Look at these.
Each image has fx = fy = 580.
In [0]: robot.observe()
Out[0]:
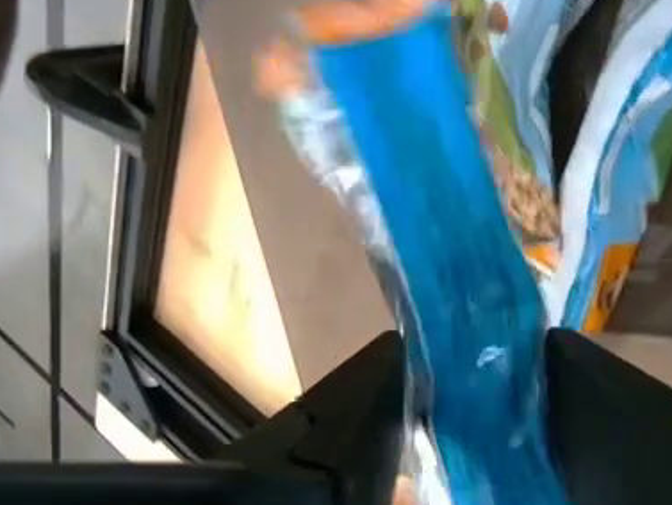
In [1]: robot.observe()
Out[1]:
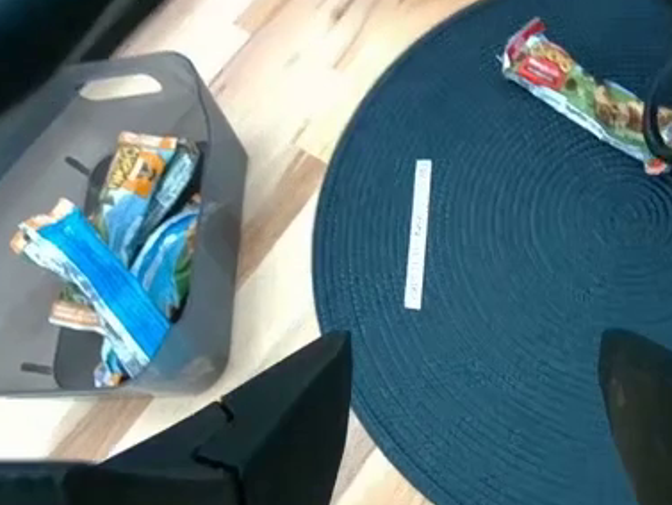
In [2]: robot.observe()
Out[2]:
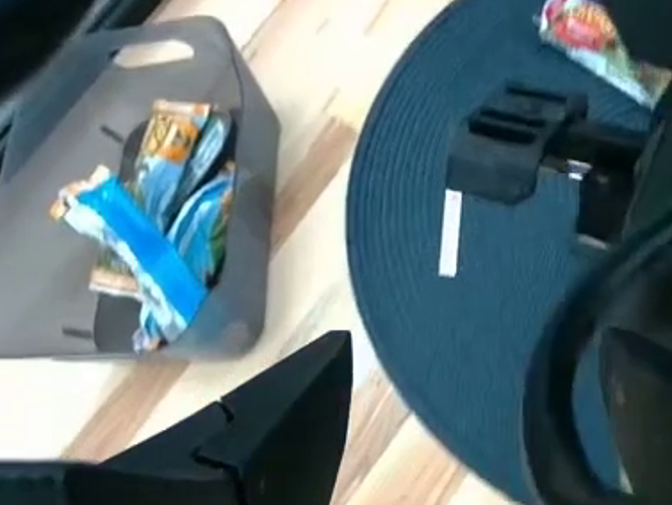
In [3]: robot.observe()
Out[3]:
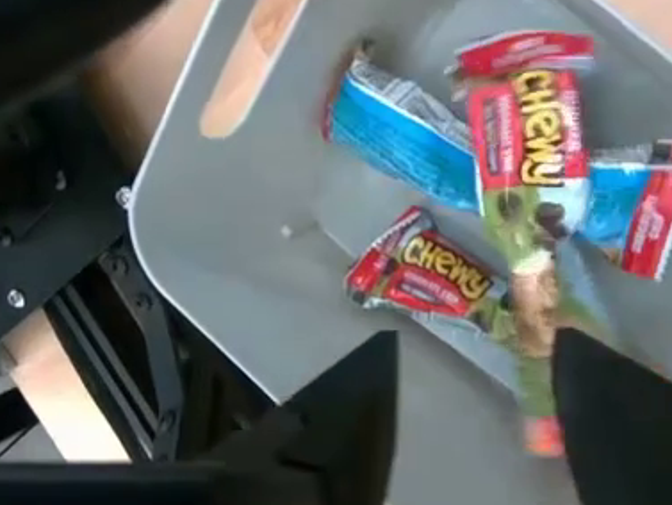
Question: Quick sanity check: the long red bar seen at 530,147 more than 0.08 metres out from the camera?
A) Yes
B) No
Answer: A

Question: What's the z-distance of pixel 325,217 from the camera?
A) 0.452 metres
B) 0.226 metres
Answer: B

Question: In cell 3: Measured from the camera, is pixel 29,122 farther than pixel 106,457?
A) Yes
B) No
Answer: B

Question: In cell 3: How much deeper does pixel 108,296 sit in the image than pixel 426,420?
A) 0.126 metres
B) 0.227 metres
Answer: A

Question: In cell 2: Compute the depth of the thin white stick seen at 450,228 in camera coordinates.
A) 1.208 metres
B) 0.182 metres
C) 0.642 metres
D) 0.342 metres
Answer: D

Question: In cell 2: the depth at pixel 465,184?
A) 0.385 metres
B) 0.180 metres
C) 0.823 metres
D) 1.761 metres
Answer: B

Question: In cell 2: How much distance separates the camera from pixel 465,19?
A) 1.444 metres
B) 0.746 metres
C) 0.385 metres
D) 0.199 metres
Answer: C

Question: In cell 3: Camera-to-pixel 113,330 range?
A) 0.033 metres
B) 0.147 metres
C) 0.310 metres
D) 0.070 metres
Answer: C

